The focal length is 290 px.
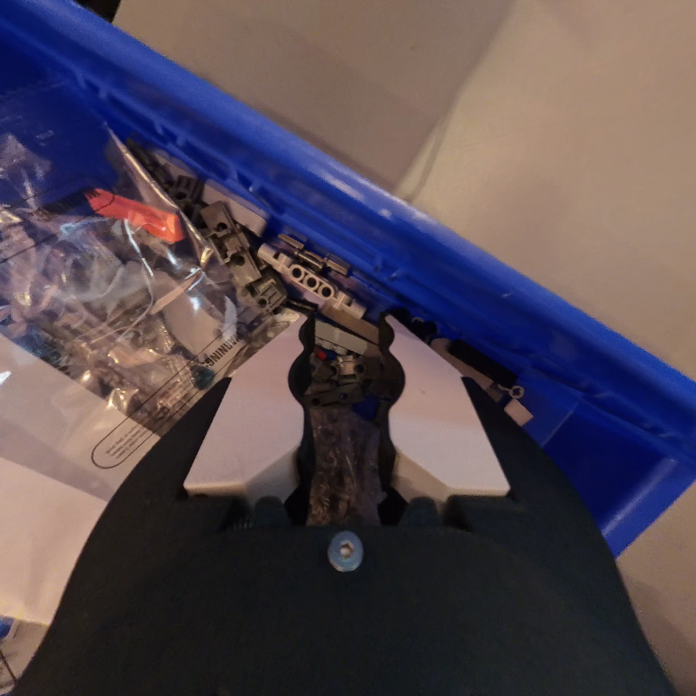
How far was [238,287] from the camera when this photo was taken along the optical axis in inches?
5.37

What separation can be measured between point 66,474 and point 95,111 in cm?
12.8

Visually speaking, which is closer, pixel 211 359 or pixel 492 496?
pixel 492 496

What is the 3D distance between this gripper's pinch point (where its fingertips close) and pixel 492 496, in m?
0.11

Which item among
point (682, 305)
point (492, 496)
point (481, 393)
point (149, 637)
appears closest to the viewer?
point (149, 637)

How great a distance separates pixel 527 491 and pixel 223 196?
0.16 meters

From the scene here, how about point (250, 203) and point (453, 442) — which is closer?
point (453, 442)

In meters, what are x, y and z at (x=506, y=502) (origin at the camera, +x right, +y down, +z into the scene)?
(0.033, 0.032, 0.060)

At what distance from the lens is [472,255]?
2.19 inches

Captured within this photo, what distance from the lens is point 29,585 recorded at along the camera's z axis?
2.94 inches

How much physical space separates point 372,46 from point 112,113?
11.6cm

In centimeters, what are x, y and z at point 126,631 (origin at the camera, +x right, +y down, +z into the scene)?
(-3.1, 4.0, 4.1)

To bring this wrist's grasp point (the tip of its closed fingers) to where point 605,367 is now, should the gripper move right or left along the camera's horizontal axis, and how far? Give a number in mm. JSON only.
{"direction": "right", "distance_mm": 60}

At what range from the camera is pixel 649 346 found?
154mm

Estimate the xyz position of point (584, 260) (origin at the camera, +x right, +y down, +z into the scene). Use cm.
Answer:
(12.0, -4.5, 14.8)

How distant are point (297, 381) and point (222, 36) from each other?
0.557 ft

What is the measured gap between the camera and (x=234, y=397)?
0.280ft

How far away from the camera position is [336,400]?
0.496 ft

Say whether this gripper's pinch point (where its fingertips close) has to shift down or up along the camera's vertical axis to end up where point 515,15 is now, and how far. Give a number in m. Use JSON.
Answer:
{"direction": "up", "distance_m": 0.132}

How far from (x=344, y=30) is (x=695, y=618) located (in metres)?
0.39

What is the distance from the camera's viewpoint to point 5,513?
74 mm

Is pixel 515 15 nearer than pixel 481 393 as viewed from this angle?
No

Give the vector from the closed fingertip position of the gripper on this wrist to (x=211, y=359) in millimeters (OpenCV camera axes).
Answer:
(-58, 20, -28)

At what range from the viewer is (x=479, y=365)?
148 mm

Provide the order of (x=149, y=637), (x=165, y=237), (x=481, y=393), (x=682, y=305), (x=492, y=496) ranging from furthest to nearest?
1. (x=682, y=305)
2. (x=165, y=237)
3. (x=481, y=393)
4. (x=492, y=496)
5. (x=149, y=637)

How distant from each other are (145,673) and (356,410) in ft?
0.42

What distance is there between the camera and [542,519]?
0.187ft
